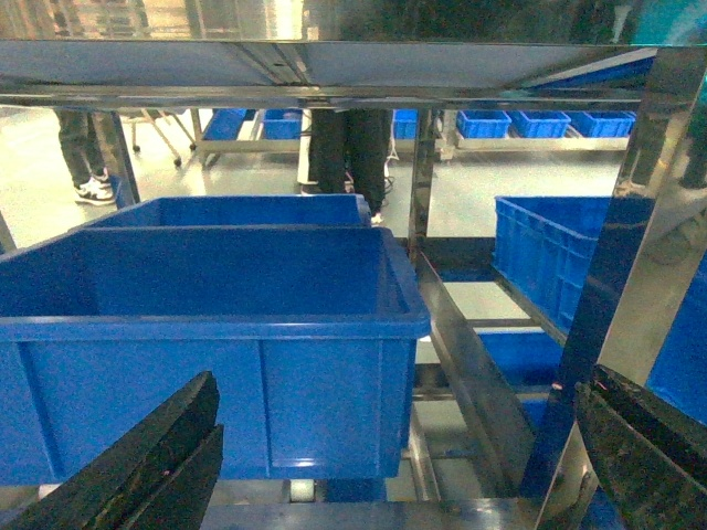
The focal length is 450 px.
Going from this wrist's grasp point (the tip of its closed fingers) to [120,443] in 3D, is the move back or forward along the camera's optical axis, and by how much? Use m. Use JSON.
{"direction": "back", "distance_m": 0.022}

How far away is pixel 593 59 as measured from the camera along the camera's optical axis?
25.0cm

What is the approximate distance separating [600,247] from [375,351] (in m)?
0.181

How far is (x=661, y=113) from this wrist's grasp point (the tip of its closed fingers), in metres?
0.204

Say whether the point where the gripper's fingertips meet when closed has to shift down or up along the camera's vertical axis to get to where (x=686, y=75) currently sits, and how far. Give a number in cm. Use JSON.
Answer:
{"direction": "up", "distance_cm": 11.4}

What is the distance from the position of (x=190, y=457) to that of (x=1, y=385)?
1.264 ft

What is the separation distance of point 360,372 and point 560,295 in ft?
1.552

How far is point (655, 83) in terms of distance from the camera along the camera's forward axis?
8.58 inches

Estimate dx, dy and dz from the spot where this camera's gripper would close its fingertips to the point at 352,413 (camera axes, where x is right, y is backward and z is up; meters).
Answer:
(-0.018, -0.284, -0.096)

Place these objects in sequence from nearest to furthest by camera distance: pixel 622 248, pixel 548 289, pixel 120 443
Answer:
pixel 120 443 → pixel 622 248 → pixel 548 289

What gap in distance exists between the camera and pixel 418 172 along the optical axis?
0.936 m

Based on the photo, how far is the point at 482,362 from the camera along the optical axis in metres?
0.564

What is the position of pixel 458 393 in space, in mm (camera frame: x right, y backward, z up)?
(131, -618, -162)

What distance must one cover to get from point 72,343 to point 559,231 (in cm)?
65.6

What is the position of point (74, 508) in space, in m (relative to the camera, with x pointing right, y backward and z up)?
(-0.043, -0.066, -0.034)

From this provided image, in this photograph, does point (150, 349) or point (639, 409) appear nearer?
point (639, 409)

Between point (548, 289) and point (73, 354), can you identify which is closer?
point (73, 354)

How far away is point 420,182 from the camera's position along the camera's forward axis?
0.949 metres

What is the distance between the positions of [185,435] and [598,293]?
0.819ft

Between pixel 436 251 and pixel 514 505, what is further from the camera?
pixel 436 251

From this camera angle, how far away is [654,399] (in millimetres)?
88

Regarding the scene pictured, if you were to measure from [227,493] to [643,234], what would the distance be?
0.397 meters

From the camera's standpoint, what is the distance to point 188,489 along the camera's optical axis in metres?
0.088

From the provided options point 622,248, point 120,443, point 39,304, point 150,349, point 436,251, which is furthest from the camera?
point 436,251

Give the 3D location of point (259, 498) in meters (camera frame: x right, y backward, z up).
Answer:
(-0.099, -0.417, -0.208)

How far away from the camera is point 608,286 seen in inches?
10.07

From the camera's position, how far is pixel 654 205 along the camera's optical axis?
8.75 inches
